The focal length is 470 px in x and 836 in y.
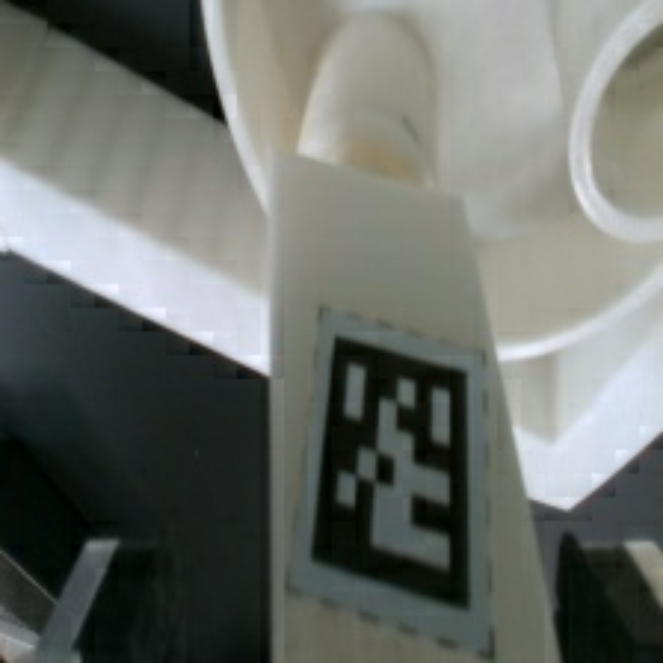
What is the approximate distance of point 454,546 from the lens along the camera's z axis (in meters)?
0.062

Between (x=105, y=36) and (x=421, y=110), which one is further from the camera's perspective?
(x=105, y=36)

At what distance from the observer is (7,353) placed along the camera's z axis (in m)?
0.216

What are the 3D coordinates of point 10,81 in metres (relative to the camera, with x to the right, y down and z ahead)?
(-0.083, -0.035, 0.118)

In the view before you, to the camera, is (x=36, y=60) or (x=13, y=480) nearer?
(x=36, y=60)

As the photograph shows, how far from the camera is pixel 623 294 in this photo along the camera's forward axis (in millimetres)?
103

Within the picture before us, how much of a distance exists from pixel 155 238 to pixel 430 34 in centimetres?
7.2

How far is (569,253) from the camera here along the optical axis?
0.116 m

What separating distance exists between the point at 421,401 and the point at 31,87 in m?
0.112

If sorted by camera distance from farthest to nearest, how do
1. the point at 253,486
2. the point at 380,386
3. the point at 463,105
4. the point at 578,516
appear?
the point at 253,486
the point at 578,516
the point at 463,105
the point at 380,386

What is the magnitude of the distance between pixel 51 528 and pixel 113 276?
0.660ft

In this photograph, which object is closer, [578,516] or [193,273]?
[193,273]

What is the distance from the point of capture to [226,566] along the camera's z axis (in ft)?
0.990

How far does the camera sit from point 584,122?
8.3 centimetres

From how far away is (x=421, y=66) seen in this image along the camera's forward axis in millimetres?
105

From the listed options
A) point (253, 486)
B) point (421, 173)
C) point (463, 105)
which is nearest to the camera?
point (421, 173)

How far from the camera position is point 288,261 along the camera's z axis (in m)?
0.075

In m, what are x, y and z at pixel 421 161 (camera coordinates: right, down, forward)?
(0.017, -0.019, 0.095)

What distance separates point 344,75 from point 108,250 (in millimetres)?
67

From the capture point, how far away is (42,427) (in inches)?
9.68

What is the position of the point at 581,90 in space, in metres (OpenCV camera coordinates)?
(0.042, -0.023, 0.081)

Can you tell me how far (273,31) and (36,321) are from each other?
15.4cm

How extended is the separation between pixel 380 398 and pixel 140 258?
0.079 metres
